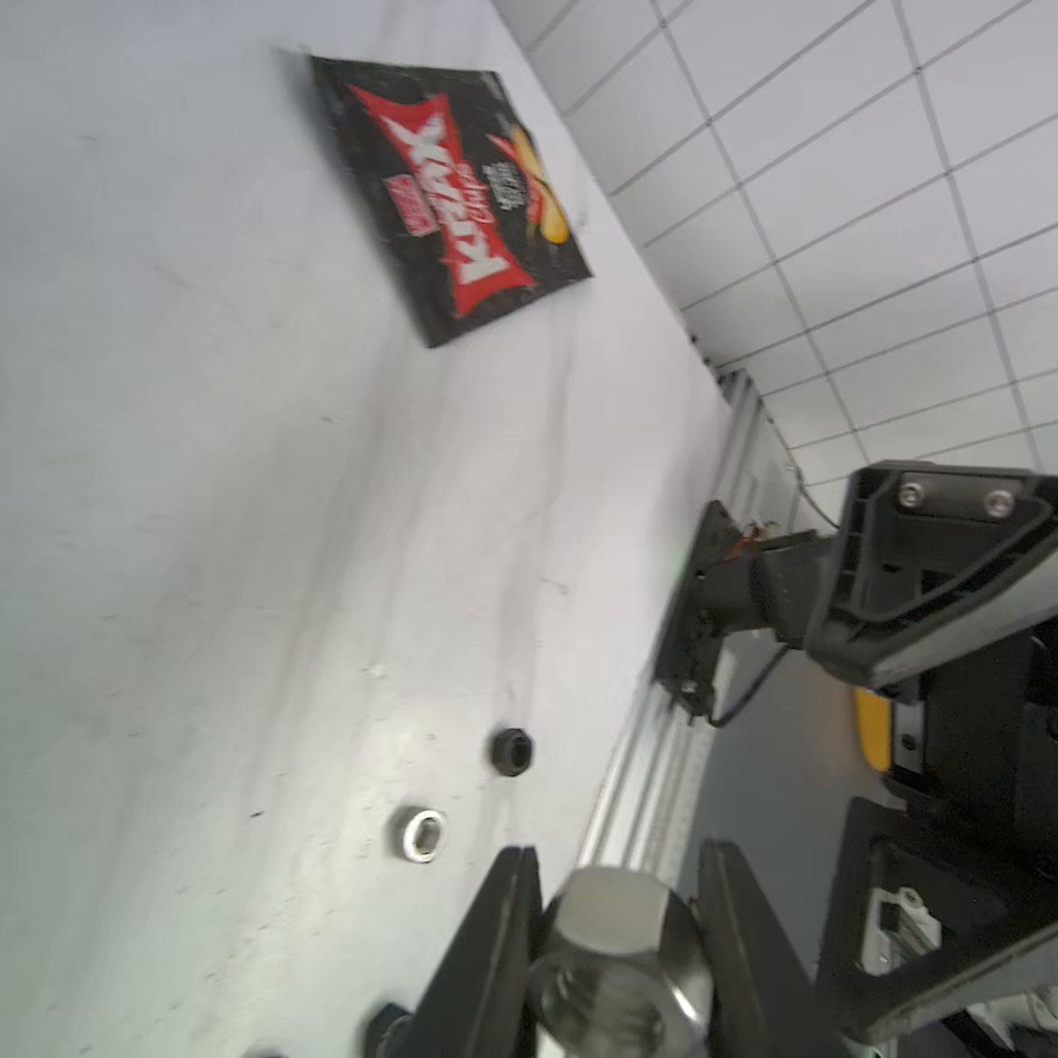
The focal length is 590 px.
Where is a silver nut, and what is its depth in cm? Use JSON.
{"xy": [620, 975], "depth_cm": 6.7}
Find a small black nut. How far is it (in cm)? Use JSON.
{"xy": [509, 747], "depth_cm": 35.2}
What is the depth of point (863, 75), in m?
0.50
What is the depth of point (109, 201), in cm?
25.7
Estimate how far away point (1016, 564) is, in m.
0.13
